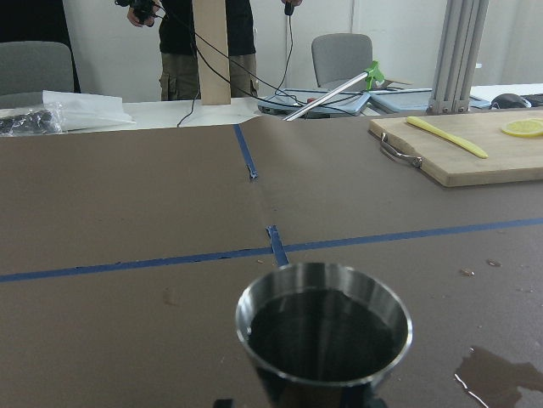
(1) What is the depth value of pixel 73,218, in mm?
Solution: 402 mm.
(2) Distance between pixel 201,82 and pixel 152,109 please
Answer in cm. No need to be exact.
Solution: Roughly 17 cm in a straight line.
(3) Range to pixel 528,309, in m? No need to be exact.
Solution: It's roughly 0.28 m from the lens.
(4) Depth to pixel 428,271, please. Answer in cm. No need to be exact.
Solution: The depth is 32 cm.
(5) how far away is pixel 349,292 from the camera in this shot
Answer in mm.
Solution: Pixel 349,292 sits about 186 mm away.
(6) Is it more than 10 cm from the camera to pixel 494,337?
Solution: yes
